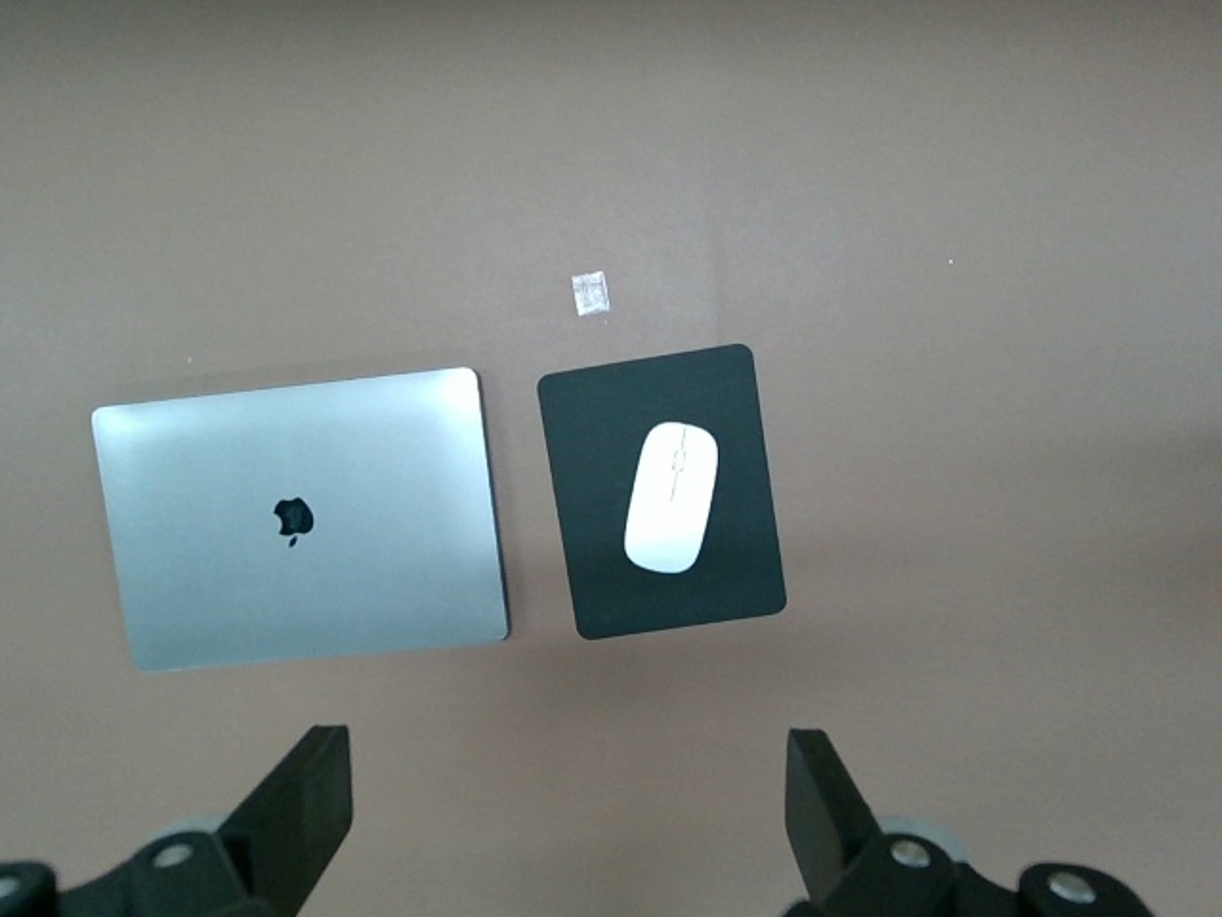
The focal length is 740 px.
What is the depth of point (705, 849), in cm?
59.5
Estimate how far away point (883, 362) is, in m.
0.552
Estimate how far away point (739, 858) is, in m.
0.594
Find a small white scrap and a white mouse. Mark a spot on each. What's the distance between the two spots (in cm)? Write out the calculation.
Small white scrap: at (592, 300), depth ≈ 55.6 cm
White mouse: at (676, 469), depth ≈ 56.4 cm
Gap in the image plane ≈ 14.1 cm
Depth gap = 56.4 - 55.6 = 0.8 cm
Distance = √(gap in the image plane² + depth gap²) = √(14.1² + 0.8²) = 14.1 cm
